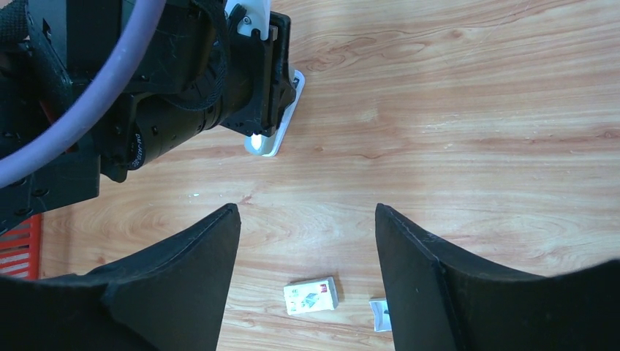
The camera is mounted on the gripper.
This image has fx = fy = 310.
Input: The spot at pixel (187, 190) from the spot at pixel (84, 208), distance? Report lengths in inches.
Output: 7.8in
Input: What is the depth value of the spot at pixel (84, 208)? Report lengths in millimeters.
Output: 481mm
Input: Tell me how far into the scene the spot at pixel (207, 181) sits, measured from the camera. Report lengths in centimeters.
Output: 40.6cm
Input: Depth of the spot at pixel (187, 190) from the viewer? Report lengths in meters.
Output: 0.416m
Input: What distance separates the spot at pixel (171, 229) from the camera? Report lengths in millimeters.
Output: 422mm
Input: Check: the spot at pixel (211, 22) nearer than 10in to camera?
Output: Yes
